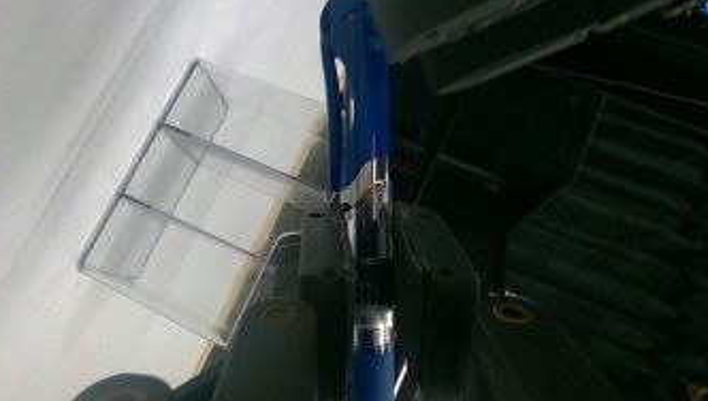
I need to know which is nearer the camera, the blue clip located at (340, 56) or the point at (666, 126). -> The blue clip located at (340, 56)
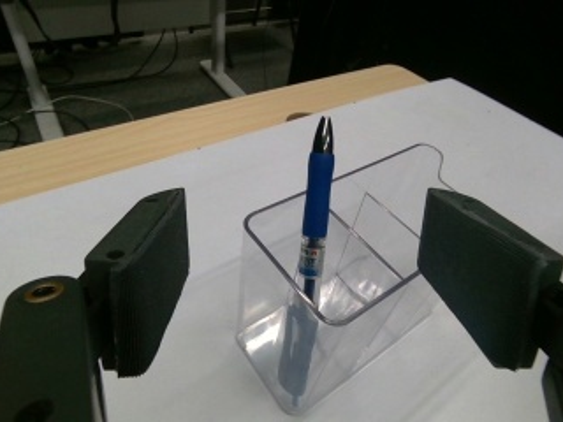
I need to know which is nearer the camera, the point at (400, 69) or the point at (143, 104). -> The point at (400, 69)
